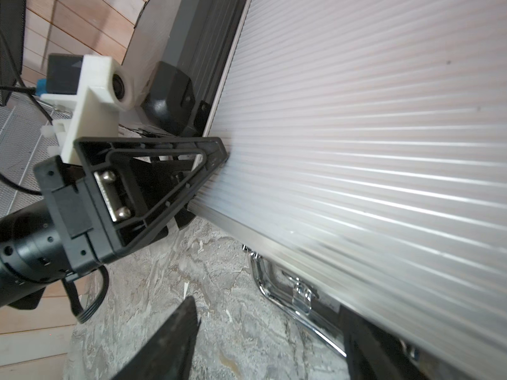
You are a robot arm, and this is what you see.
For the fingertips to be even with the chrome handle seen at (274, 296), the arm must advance 5.2 centimeters.
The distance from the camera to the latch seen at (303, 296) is 15.1 centimeters.
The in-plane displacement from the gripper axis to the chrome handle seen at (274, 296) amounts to 0.2 centimeters right and 5.8 centimeters down.
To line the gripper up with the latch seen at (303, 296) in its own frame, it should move 2.2 centimeters right and 4.4 centimeters down.
